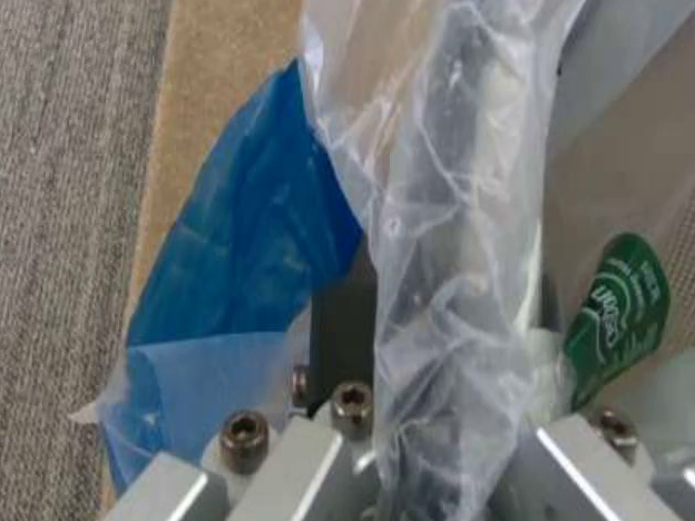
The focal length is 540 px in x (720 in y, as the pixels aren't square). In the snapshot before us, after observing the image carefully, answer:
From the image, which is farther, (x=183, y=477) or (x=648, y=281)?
(x=648, y=281)

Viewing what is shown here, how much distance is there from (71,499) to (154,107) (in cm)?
25.6

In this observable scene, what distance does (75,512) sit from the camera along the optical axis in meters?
0.374

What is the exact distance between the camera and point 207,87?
496 mm

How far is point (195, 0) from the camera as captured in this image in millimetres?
527

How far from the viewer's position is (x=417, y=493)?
8.9 cm

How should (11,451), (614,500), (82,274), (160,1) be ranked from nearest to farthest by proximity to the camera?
(614,500) < (11,451) < (82,274) < (160,1)

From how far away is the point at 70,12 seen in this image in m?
0.509

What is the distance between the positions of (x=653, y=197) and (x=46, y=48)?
500 millimetres

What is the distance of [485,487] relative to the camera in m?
0.088

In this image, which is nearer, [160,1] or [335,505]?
[335,505]

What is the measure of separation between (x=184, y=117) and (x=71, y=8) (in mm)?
147

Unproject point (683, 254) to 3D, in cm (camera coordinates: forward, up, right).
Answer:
(22.7, 0.2, 13.9)

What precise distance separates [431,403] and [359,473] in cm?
1.5

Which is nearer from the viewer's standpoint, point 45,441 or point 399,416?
point 399,416

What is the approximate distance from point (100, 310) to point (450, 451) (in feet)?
1.299

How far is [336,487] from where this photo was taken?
0.083 m

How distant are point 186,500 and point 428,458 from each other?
38 mm

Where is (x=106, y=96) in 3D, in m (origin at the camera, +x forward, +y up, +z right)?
(0.485, 0.111, -0.217)

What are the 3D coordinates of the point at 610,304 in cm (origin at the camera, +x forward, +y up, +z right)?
(22.6, -1.4, 10.9)

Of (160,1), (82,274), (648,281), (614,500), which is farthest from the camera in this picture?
(160,1)

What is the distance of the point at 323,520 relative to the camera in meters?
0.079

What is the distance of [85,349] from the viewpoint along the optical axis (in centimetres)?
41.2
